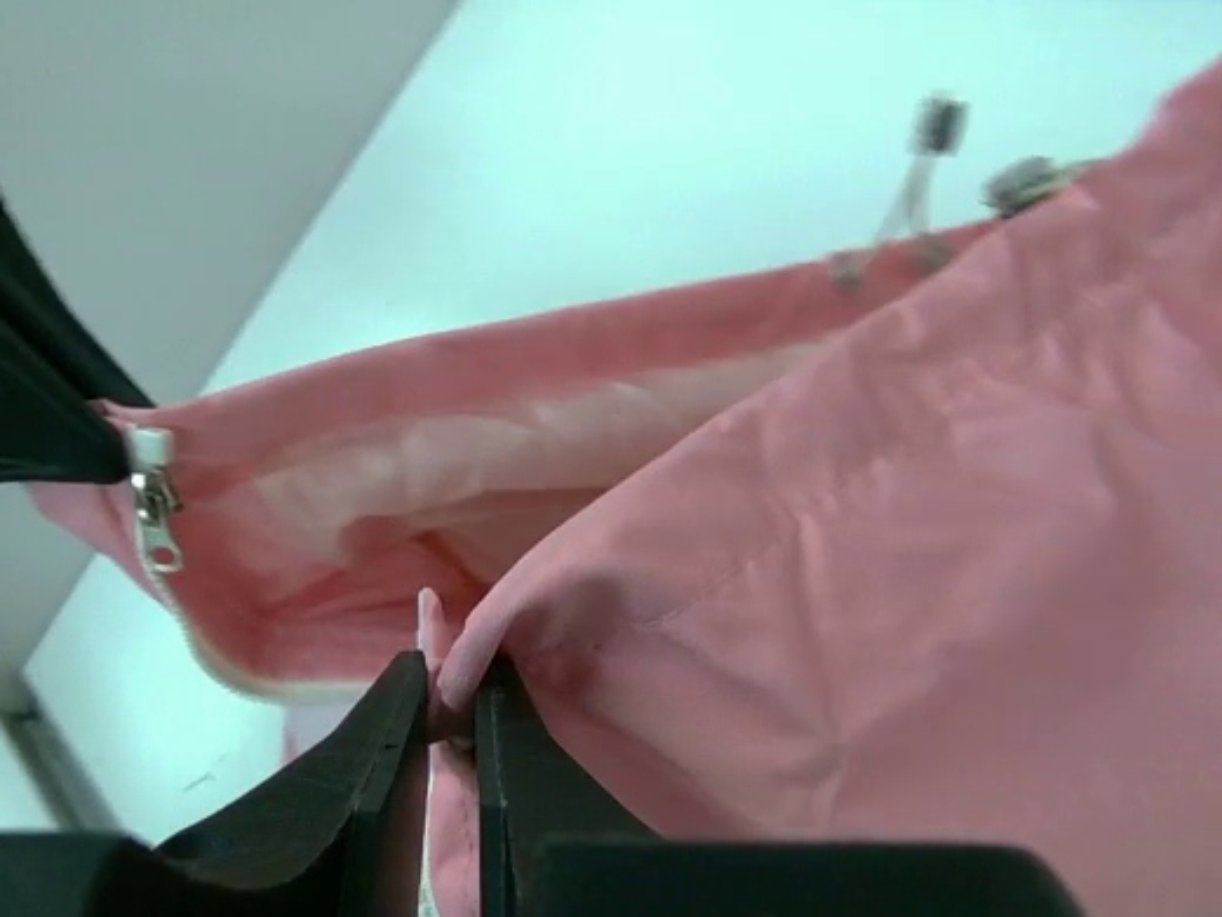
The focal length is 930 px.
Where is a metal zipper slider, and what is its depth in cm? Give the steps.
Position in the image: (158, 504)
Edges: (146, 430), (166, 572)
Size in pixels = sqrt((166 - 146)^2 + (572 - 430)^2) = 143 px
Actual size ≈ 3.6 cm
Depth = focal length * actual size / size in pixels = 930 * 3.6 / 143 = 23.4 cm
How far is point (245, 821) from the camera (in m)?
0.082
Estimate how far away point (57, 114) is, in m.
0.630
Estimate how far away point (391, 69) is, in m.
0.772
